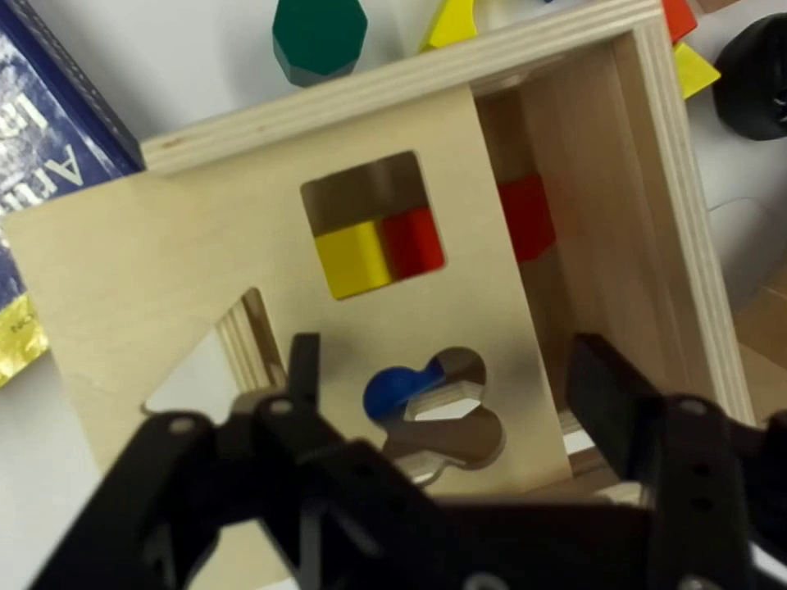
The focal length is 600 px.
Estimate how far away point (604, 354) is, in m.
0.146
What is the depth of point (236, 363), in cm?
16.9
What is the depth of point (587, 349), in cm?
15.1
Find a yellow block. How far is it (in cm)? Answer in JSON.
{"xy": [698, 74], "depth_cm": 27.5}
